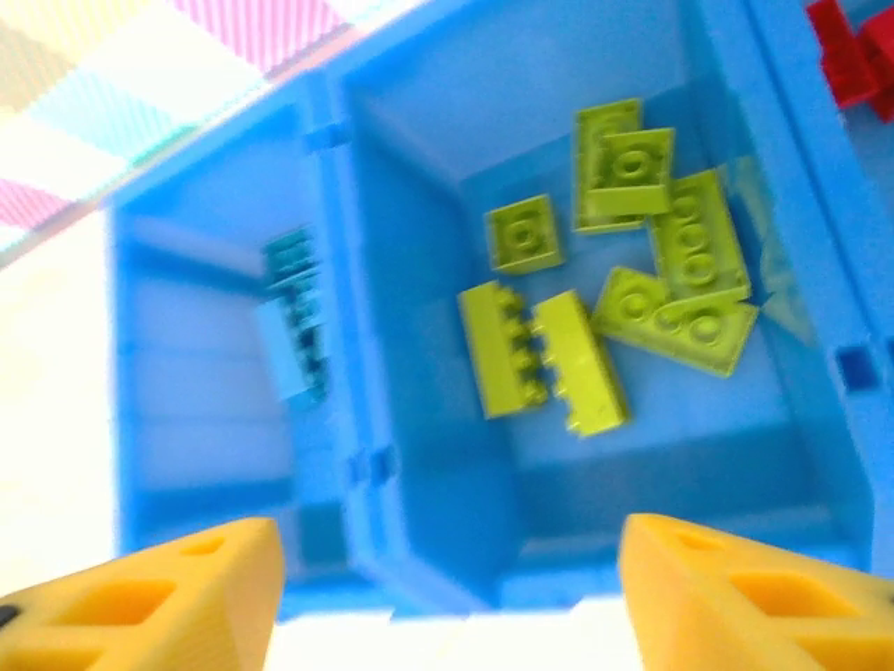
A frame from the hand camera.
1. To approach the lime green brick at column 706, row 338 from its side facing away from the gripper, should you come in from the right or left, in the camera's view?
right
2. Turning the image 90 degrees clockwise, in which half would the lime oblong brick at column 588, row 385 land, bottom or top?
bottom
3. If the image were mistakenly rotated a full 360 degrees, which side of centre would the lime oblong brick at column 588, row 385 land on, left or right?
right
